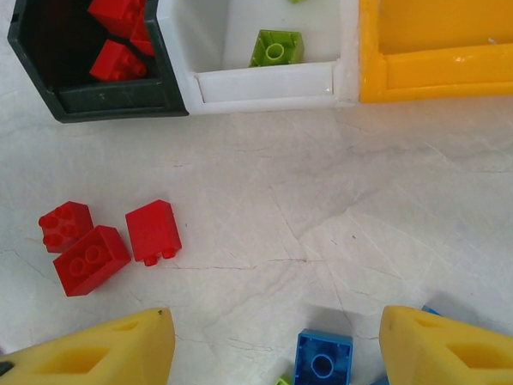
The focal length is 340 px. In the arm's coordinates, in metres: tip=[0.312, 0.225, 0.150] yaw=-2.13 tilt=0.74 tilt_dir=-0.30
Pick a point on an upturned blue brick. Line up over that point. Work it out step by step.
Upturned blue brick: pixel (323, 364)
Spot straight below the gripper: (324, 302)
Error right in the picture ≈ 0.000 m
Error up in the picture ≈ -0.036 m
Picture right, in the arm's axes = (cos(yaw), sin(yaw)) = (cos(-2.13), sin(-2.13)) = (-0.531, -0.848)
Picture up, in the arm's axes = (-sin(yaw), cos(yaw)) = (0.848, -0.531)
Move = error right * picture right + error up * picture up = 0.000 * (-0.531, -0.848) + (-0.036) * (0.848, -0.531) = (-0.031, 0.019) m
New position = tip + move = (0.312, 0.225) + (-0.031, 0.019) = (0.281, 0.244) m
Distance to move = sqrt((-0.031)^2 + 0.019^2) = 0.036 m
Lined up to begin with (within 0.02 m)? 0.036 >= 0.02, so no
